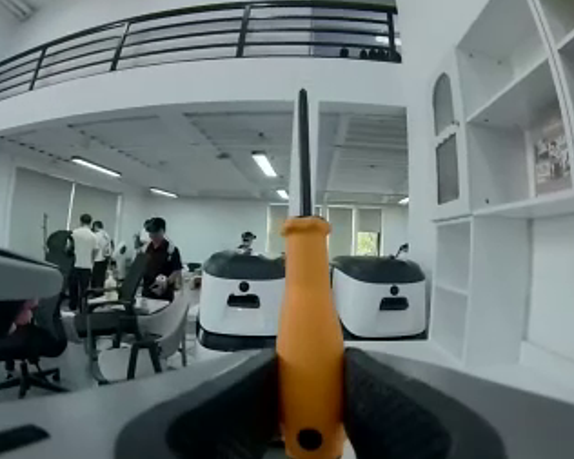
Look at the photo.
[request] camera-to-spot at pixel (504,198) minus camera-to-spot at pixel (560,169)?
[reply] 22.0 centimetres
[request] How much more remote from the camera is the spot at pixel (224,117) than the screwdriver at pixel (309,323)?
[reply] 282.8 centimetres
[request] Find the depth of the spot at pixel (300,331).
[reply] 10.0 centimetres
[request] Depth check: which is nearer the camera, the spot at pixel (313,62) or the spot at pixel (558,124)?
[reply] the spot at pixel (558,124)
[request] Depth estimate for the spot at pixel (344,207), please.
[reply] 536.5 centimetres
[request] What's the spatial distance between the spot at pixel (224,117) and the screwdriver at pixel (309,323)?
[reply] 319.9 centimetres
